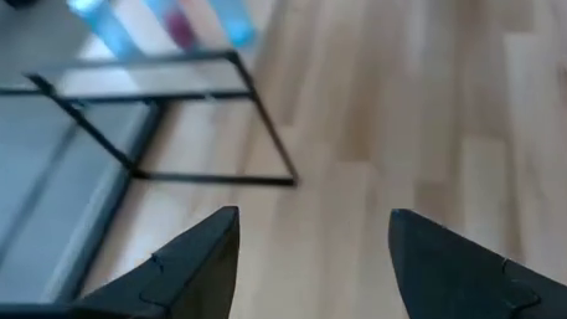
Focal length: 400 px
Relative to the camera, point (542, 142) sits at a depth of 36 centimetres.
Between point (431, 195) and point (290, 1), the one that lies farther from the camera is point (290, 1).
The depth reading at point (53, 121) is 209 centimetres.
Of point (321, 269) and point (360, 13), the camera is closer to point (321, 269).
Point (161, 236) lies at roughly 42 centimetres from the camera.
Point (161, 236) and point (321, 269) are 18 centimetres apart.
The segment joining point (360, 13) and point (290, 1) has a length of 11 centimetres.
